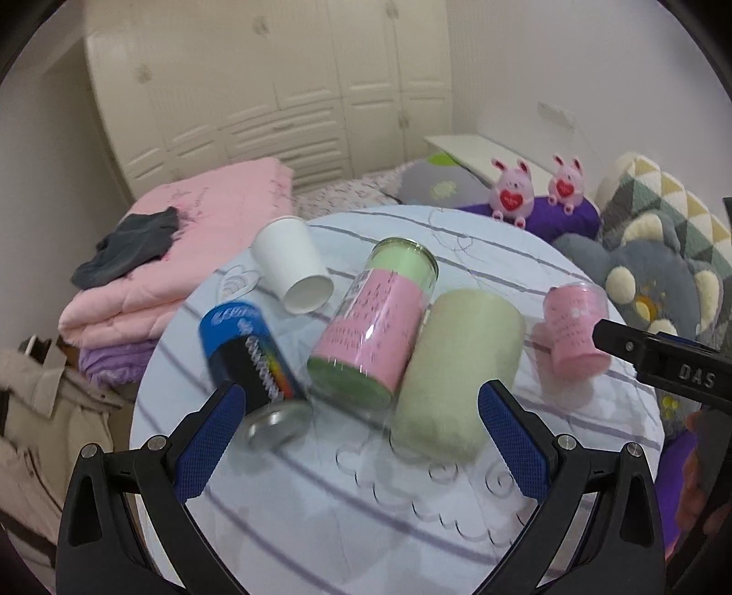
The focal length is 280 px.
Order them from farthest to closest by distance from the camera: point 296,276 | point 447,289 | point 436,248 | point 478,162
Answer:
point 478,162 > point 436,248 > point 447,289 > point 296,276

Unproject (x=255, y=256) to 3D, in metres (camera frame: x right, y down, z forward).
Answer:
(-0.114, -0.048, 0.289)

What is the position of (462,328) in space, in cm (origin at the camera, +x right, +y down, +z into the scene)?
(6.4, 1.7, 16.8)

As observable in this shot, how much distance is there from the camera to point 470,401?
144mm

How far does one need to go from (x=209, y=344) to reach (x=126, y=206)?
12.570ft

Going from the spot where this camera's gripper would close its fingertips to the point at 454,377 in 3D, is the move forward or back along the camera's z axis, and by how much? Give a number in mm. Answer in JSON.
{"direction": "forward", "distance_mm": 21}

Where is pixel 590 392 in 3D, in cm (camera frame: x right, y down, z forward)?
(20.4, 8.1, 17.8)

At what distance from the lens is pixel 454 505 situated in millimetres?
148

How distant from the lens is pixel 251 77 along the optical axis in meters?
1.205

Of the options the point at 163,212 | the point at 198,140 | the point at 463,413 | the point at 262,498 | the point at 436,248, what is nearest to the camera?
the point at 463,413

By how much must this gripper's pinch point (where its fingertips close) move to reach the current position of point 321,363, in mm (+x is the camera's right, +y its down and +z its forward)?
(-25, 6, 50)

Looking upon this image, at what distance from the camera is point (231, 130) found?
1.412 m

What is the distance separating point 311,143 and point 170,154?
97.4 centimetres

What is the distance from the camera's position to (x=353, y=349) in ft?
0.578

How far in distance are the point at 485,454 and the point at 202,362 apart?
27.0cm

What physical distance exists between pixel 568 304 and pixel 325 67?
183.5cm

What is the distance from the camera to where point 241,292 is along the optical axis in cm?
31.2

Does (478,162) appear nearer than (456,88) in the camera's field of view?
Yes

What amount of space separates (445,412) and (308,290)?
0.557 ft

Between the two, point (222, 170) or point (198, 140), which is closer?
point (222, 170)

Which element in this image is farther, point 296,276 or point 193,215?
point 193,215

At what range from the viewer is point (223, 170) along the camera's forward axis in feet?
3.785

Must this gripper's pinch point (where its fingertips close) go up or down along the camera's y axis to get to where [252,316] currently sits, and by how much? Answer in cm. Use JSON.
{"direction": "up", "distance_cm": 2.2}

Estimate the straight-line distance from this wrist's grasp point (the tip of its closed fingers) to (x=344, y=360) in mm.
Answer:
42

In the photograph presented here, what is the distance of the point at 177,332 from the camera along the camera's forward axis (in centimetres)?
28.3

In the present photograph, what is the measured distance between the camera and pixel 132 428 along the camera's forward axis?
0.202 meters

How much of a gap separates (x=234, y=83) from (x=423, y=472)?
6.367ft
